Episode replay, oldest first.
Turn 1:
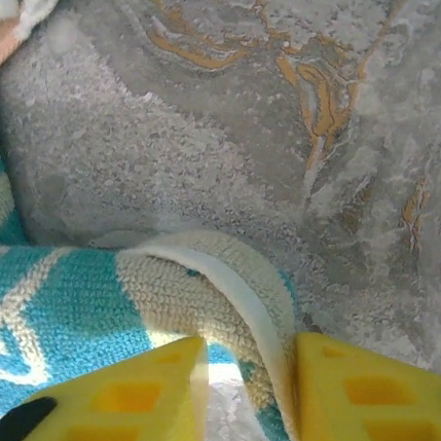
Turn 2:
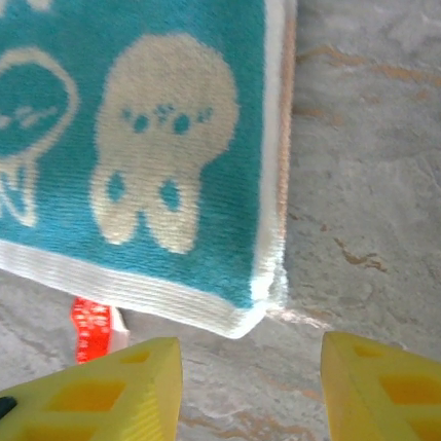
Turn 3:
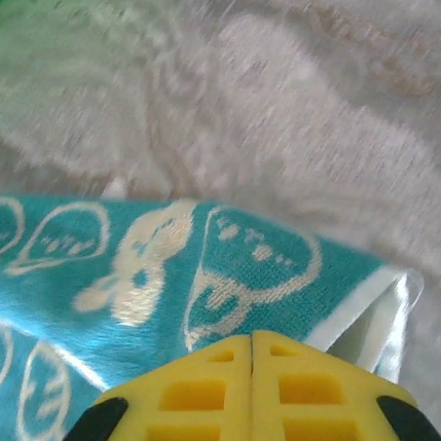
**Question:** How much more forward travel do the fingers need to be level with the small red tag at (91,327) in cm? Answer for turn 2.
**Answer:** 4.0 cm.

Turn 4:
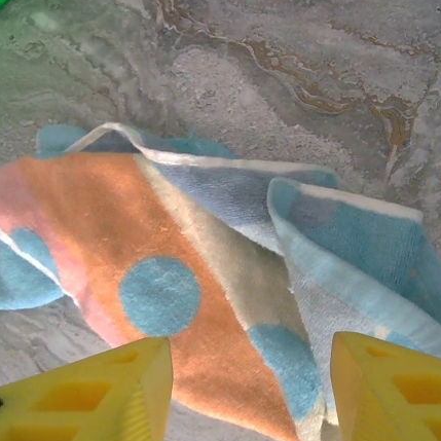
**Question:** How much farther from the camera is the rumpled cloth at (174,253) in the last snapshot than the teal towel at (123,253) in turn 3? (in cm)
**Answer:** 4.9 cm.

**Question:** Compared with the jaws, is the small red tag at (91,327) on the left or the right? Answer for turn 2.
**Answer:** Left.

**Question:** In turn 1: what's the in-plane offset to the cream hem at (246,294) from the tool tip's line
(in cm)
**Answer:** 0.1 cm to the left / 1.4 cm up.

